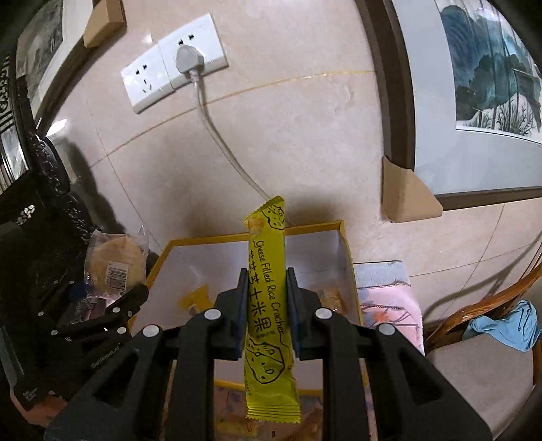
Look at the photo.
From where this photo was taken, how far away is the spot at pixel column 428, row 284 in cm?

38.6 cm from the camera.

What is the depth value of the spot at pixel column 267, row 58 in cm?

Looks like 19.1 cm.

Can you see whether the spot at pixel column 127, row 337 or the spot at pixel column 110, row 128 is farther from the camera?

I'd go with the spot at pixel column 110, row 128.

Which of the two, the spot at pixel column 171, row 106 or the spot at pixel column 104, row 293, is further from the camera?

The spot at pixel column 171, row 106, it's more distant.

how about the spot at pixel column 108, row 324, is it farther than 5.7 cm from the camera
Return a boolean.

True

